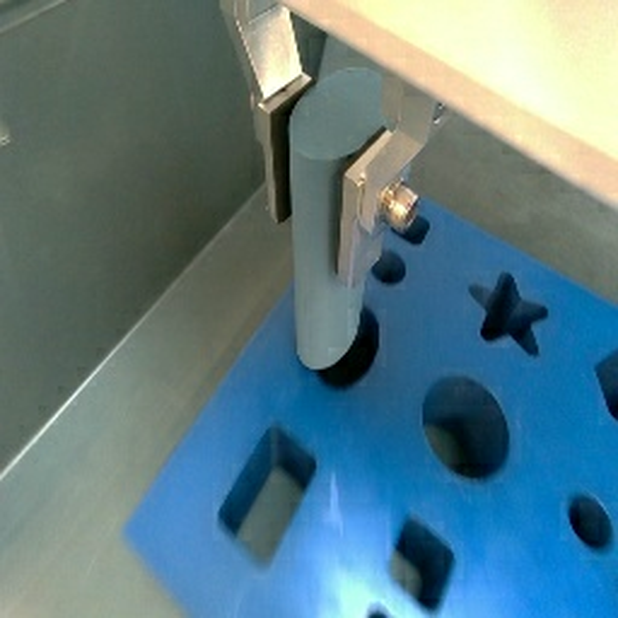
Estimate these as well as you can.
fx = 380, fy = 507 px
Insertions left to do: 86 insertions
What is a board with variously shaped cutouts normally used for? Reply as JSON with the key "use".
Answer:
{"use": "inserting matching shaped pegs into the holes"}
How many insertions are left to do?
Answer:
There are 86 insertions left to do.
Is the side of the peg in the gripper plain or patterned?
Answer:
The side of the peg is plain, with no pattern.
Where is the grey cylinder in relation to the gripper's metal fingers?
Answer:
The grey cylinder is held between the gripper's two metal fingers.
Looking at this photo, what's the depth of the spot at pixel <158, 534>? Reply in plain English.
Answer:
The camera sees the spot at pixel <158, 534> at a depth of 16.0 cm.
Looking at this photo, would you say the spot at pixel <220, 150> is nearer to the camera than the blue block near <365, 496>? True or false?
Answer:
false
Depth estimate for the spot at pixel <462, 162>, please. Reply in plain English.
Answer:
The camera sees the spot at pixel <462, 162> at a depth of 30.0 cm.
